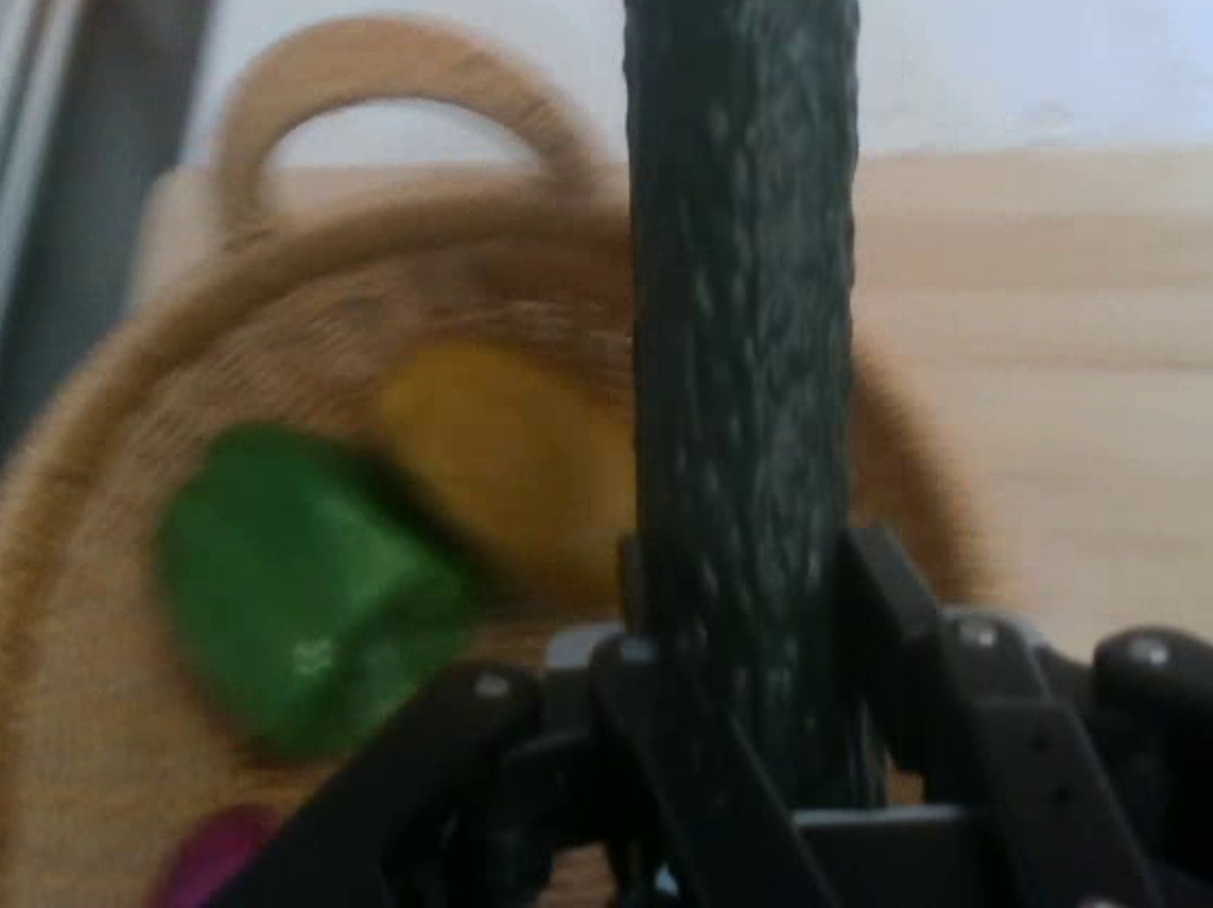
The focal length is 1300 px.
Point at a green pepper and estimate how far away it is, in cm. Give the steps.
Pixel: (316, 604)
Endpoints: (201, 675), (393, 494)
Span in the image = sqrt((393 - 201)**2 + (675 - 494)**2) = 264 px
True span ~ 7.4 cm
Distance from the camera = focal length * true span / span in the image = 1300 * 7.4 / 264 = 36.4 cm
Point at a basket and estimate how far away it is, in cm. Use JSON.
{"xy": [81, 755], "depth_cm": 38.1}
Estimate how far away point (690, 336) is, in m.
0.167
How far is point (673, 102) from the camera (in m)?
0.167
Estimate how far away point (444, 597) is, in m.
0.365
